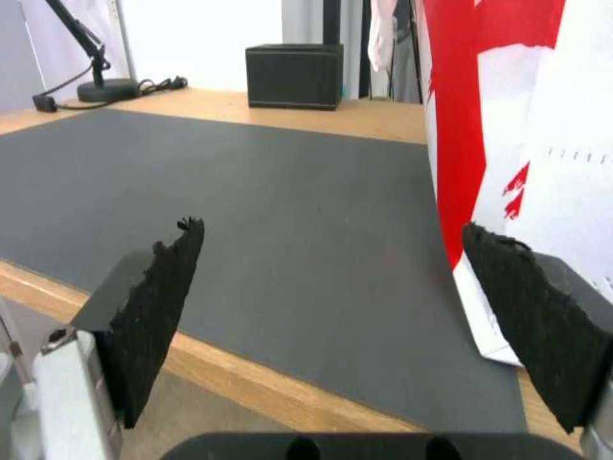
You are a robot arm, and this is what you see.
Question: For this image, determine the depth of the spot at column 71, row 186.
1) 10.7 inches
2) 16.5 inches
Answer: 2)

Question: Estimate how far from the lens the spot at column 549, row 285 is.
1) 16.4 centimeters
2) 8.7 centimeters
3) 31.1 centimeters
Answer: 2)

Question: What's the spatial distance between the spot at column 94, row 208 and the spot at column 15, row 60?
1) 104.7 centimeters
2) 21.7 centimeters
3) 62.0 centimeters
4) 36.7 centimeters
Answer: 1)

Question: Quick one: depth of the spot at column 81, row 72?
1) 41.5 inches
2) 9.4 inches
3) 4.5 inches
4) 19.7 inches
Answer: 1)

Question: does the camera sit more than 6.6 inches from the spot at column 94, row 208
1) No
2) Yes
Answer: 2)

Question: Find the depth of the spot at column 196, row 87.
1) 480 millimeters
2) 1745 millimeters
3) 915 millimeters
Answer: 3)

